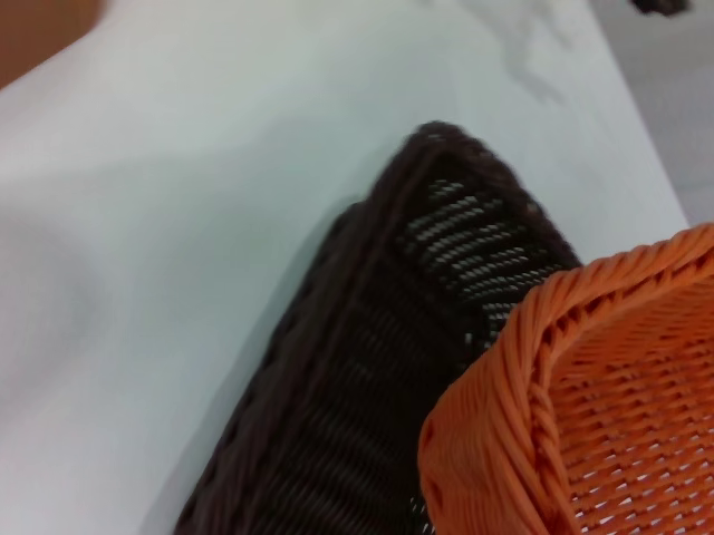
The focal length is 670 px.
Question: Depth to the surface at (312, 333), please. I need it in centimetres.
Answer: The surface at (312, 333) sits about 27.8 cm away.

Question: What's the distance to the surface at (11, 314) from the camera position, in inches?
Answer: Roughly 11.4 in.

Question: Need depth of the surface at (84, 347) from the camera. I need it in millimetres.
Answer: I'd estimate 307 mm.

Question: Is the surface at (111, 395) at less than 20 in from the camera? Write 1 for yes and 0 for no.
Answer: 1

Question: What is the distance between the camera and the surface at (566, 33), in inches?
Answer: 23.8 in or so.

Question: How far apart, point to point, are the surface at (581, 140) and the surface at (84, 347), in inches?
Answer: About 18.3 in apart.

